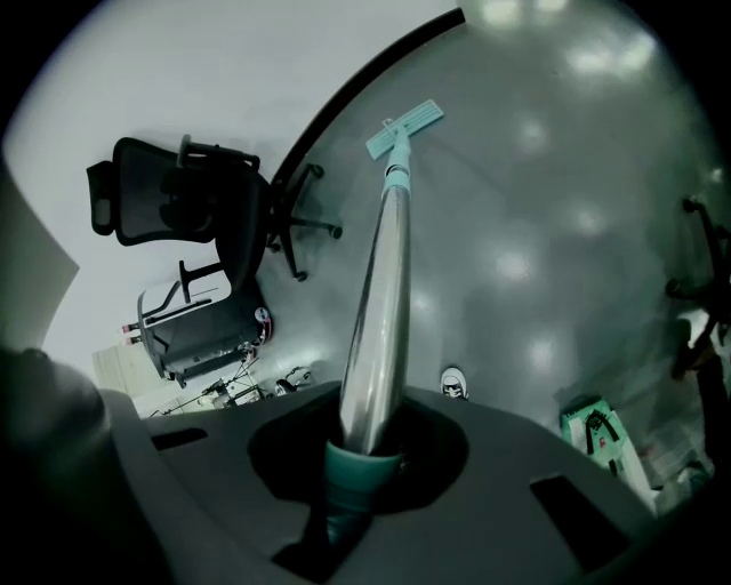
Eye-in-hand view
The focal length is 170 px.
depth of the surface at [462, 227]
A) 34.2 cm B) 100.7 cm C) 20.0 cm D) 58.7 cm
D
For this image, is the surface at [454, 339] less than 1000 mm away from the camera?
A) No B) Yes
B
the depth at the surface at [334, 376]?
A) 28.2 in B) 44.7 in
B
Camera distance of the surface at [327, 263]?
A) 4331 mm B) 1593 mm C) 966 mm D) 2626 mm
C
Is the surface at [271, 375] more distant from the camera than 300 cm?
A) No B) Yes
A
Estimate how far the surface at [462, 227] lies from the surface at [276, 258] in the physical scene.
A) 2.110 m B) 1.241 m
B
